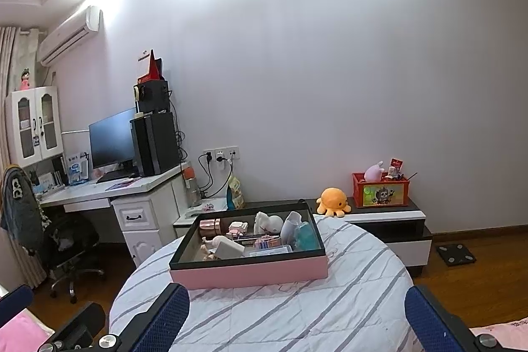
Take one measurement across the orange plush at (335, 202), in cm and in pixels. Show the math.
Real size ≈ 18.0 cm
Opposite edges: (316, 202), (348, 202)
Size in the image = 348 - 316 = 32 px
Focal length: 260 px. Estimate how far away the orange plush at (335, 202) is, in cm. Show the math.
Depth = focal length · real size / size in the image = 260 · 18.0 / 32 = 146.2 cm
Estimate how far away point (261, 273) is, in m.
0.43
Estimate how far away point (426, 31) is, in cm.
124.7
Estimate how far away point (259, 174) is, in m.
1.69
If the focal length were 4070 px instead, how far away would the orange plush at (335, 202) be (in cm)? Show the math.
Depth = focal length · real size / size in the image = 4070 · 18.0 / 32 = 2289.4 cm
